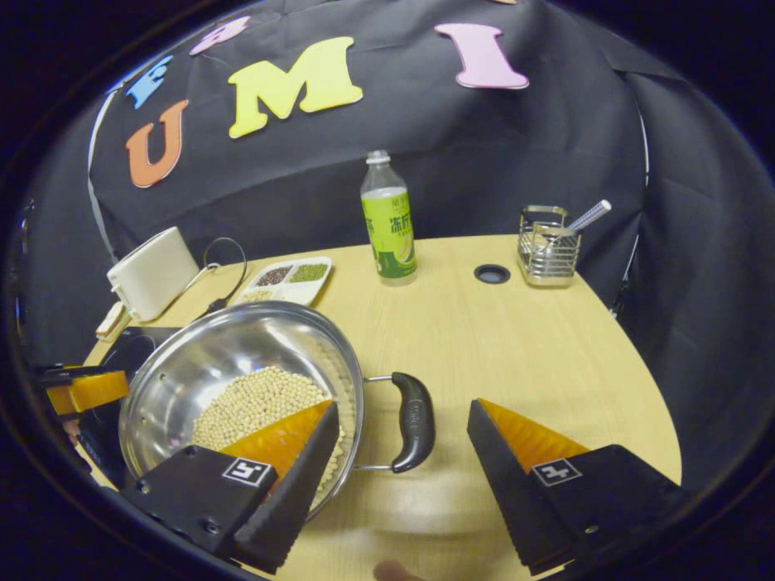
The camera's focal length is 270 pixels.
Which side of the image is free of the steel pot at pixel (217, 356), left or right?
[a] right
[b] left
a
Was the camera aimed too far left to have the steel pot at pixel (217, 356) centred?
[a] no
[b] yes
a
